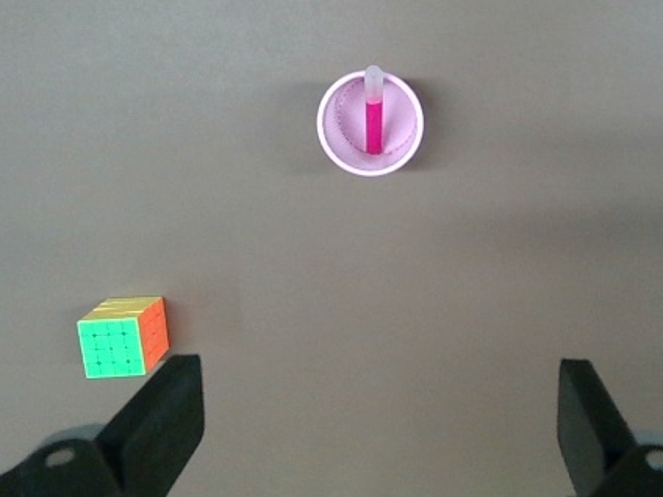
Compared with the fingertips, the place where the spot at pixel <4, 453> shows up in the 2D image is lower.
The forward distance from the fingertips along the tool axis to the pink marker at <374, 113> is 38.6 cm.
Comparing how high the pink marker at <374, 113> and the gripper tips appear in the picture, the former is higher.
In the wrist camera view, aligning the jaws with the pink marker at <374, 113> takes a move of 3.0 cm left and 7.6 cm up.
